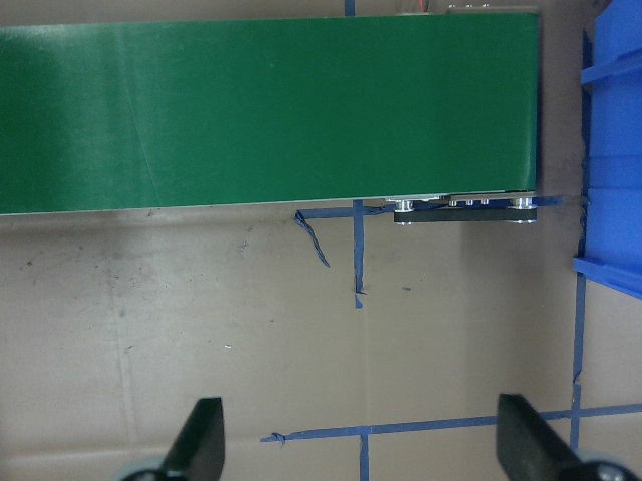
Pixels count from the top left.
farther target (the spot at pixel x=510, y=42, the spot at pixel x=101, y=461): the spot at pixel x=101, y=461
the spot at pixel x=597, y=29 observed depth: 45.6 cm
measured depth of the spot at pixel x=146, y=428: 49.4 cm
estimated 3D distance, the spot at pixel x=543, y=397 to the spot at pixel x=597, y=29: 38.9 cm
real distance the spot at pixel x=146, y=428 to the spot at pixel x=510, y=42: 51.3 cm
camera depth of the spot at pixel x=543, y=397: 51.9 cm
depth to the spot at pixel x=66, y=446: 49.2 cm
3D dist the spot at pixel x=177, y=292 to the spot at pixel x=66, y=446: 20.7 cm
